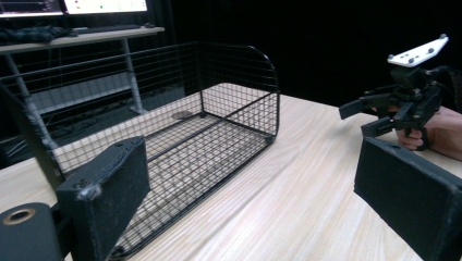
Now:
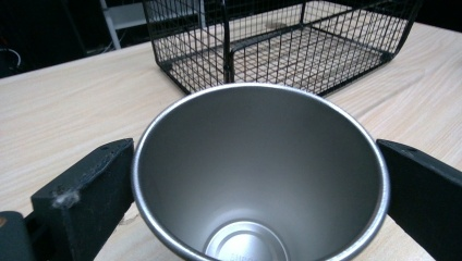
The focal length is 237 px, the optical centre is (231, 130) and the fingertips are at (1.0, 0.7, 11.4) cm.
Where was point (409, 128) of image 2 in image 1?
[280, 216]
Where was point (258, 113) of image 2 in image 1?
out of view
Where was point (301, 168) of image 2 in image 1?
out of view
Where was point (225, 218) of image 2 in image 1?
out of view
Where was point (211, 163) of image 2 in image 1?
out of view
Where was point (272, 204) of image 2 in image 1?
out of view
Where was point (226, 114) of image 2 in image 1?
out of view
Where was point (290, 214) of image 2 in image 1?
out of view
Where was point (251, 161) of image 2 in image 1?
out of view
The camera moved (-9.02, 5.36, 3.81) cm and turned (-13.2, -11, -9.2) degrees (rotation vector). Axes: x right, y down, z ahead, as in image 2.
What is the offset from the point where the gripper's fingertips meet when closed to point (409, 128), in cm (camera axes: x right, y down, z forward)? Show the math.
In image 1: (280, 216)
Lens distortion: small
Corrected for the turn = (280, 216) rotated by (13.2, 11, 9.2) degrees = (315, 171)
Shift in x = 315 - 409 = -94 px
Pixels from centre = 315 - 231 = 84 px
Depth = (focal length × move right - pixels from centre × move ahead) / shift = (237 × (-9.02) - 84 × 3.81) / (-94) = (-2137.74 - 320.04) / (-94) = -2457.78 / (-94) = 26.1 cm
Right of the camera ≈ 19.8 cm
Down from the camera ≈ -0.2 cm
Offset = (right, down, depth) - fingertips = (19.8, -0.2, 26.1) - (1.0, 0.7, 11.4) = (18.8, -0.9, 14.7) cm
Between the fingers? no
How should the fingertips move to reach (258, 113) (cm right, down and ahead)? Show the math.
In image 1: out of view, so can't triangulate
Estimated depth ≈ 12.0 cm
Right of the camera = (x - centre x) × depth / focal length = (258 - 231) × 12.0 / 237 = 1.4 cm
Down from the camera = (y - centre y) × depth / focal length = (113 - 130) × 12.0 / 237 = -0.9 cm
Offset = (right, down, depth) - fingertips = (1.4, -0.9, 12.0) - (1.0, 0.7, 11.4) = (0.4, -1.6, 0.6) cm
Between the fingers? maybe
